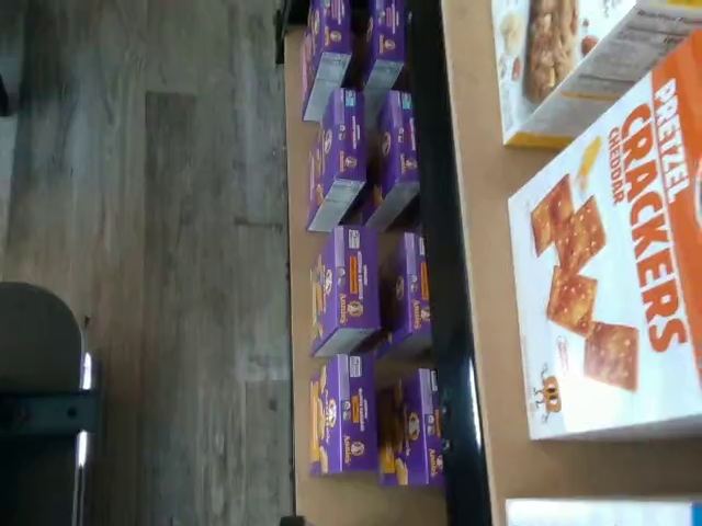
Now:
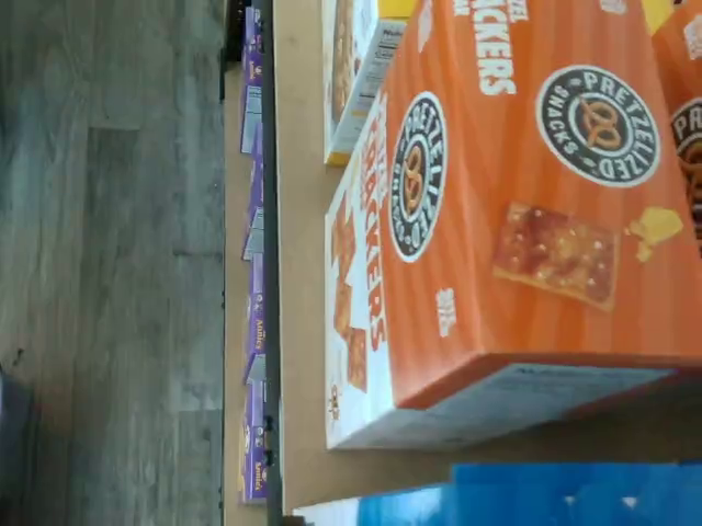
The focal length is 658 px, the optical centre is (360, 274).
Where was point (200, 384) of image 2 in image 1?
[264, 354]
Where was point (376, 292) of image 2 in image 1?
[664, 290]
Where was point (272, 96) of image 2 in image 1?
[438, 73]
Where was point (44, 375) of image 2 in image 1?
[112, 343]
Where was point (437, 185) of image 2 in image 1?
out of view
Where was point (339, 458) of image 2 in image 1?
[541, 448]
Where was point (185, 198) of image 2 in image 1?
[245, 166]
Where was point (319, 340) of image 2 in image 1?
[513, 328]
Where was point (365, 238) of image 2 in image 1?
[632, 231]
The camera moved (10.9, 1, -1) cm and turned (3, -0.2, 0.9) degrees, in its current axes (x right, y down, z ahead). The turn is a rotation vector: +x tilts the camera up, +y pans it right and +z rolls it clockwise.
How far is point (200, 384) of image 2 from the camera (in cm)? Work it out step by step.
Match in image 1: (264, 354)
Lens distortion: small
Corrected for the turn = (264, 354) rotated by (-3, 0.2, -0.9) degrees = (267, 391)
Shift in x = 267 - 200 = 67 px
Pixels from centre = 267 - 360 = -93 px
Depth = (focal length * move right - pixels from centre * move ahead) / shift = (658 * 10.9 - (-93) * (-1)) / 67 = (7172.2 - 93) / 67 = 7079.2 / 67 = 105.7 cm
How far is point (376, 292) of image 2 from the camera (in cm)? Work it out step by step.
Match in image 1: (664, 290)
Lens distortion: small
Corrected for the turn = (664, 290) rotated by (-3, 0.2, -0.9) degrees = (668, 320)
Shift in x = 668 - 376 = 292 px
Pixels from centre = 668 - 360 = 308 px
Depth = (focal length * move right - pixels from centre * move ahead) / shift = (658 * 10.9 - 308 * (-1)) / 292 = (7172.2 - (-308)) / 292 = 7480.2 / 292 = 25.6 cm
